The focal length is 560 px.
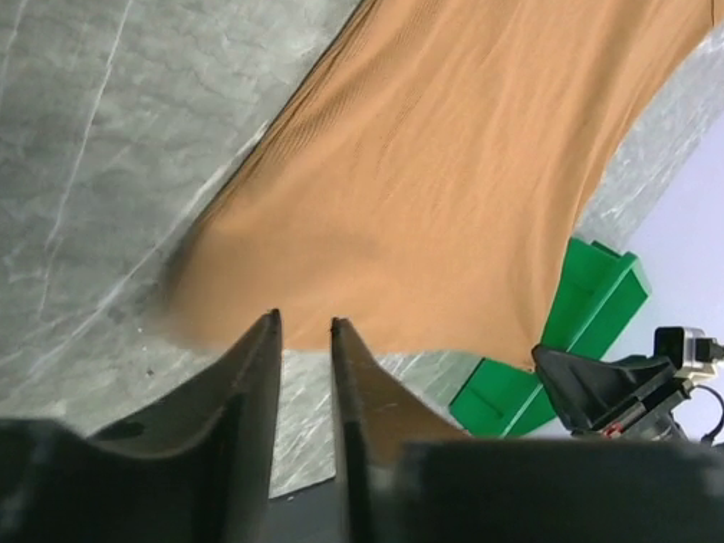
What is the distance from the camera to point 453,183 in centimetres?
30.4

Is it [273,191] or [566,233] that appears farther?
[566,233]

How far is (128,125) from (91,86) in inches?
0.62

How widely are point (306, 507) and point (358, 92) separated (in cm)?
35.0

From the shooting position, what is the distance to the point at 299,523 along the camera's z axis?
1.499 ft

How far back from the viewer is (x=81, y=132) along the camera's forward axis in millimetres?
140

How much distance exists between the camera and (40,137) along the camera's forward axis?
0.438 ft

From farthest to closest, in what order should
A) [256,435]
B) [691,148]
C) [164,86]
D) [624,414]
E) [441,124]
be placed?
[691,148]
[624,414]
[441,124]
[164,86]
[256,435]

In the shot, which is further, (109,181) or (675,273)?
(675,273)

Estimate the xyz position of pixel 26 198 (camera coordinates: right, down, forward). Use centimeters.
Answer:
(-8.7, -1.9, 14.0)

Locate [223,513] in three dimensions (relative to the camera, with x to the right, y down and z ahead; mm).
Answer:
(-17, 29, 67)

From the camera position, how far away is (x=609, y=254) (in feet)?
1.736

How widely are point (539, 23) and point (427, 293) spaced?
0.546 feet

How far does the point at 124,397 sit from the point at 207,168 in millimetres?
99

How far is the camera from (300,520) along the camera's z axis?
455mm

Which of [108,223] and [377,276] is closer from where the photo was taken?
[108,223]

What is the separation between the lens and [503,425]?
1.838ft

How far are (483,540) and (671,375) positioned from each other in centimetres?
55.0

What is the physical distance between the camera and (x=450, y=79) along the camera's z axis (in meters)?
0.249

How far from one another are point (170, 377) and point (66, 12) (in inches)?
5.78

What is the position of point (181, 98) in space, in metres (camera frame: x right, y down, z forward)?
(-0.052, -0.050, 0.157)

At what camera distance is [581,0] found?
0.296 metres

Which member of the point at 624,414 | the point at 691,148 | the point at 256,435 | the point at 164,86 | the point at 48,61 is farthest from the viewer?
the point at 691,148
